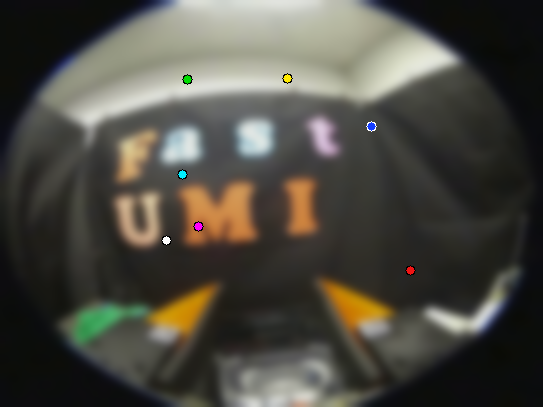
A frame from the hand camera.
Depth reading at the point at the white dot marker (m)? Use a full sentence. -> The point at the white dot marker sits 0.815 m from the camera.
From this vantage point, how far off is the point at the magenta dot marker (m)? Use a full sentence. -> The z-distance from the camera to the point at the magenta dot marker is 0.850 m.
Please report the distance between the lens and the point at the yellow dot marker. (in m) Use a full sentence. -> The z-distance from the camera to the point at the yellow dot marker is 1.088 m.
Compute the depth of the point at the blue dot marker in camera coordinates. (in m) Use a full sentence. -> The camera sees the point at the blue dot marker at a depth of 1.087 m.
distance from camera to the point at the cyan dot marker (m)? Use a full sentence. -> The distance from the camera to the point at the cyan dot marker is 0.852 m.
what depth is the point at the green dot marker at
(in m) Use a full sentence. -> From the lens, the point at the green dot marker is about 0.909 m away.
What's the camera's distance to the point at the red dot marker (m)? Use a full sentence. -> The distance between the camera and the point at the red dot marker comes out to 0.795 m.
